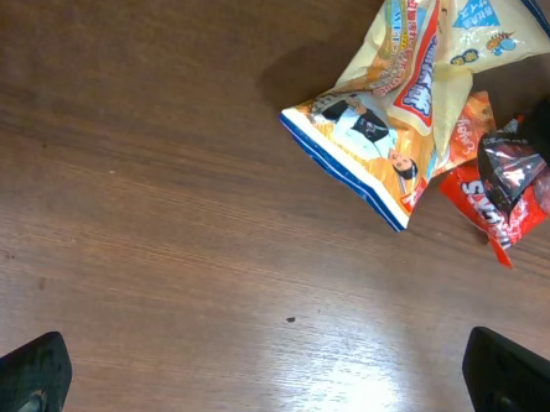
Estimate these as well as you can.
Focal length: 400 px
**Question:** How far does the camera sit from the spot at pixel (17, 66)? Report lengths in m.
**Answer:** 0.288 metres

**Question:** For this photo, is the spot at pixel (362, 135) or the spot at pixel (162, 369) closer to the camera?
**Answer:** The spot at pixel (362, 135)

**Question:** Is the spot at pixel (193, 137) more in the foreground than the spot at pixel (508, 411)?
**Answer:** No

**Question:** What is the distance between the spot at pixel (17, 66) and the spot at pixel (343, 95), measured point to point? Report lengths in m.
**Answer:** 0.240 metres

**Question:** Find the depth of the spot at pixel (343, 95). Report lengths in m.
**Answer:** 0.305 metres

**Question:** If I drew a straight line from the spot at pixel (508, 411) to the spot at pixel (362, 135), how long would it be? Report lengths in m.
**Answer:** 0.234 metres

